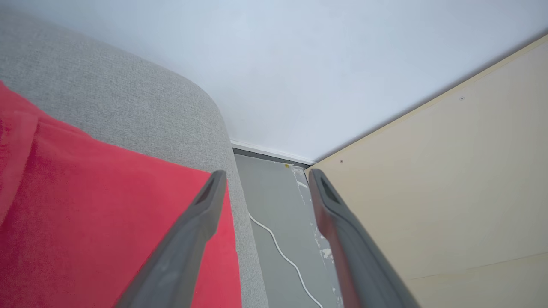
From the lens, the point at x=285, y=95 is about 55.7 centimetres away.
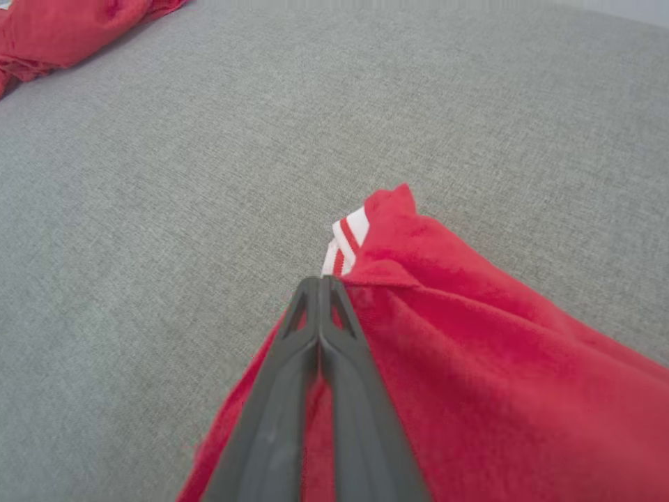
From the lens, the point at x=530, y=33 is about 20.9 centimetres away.
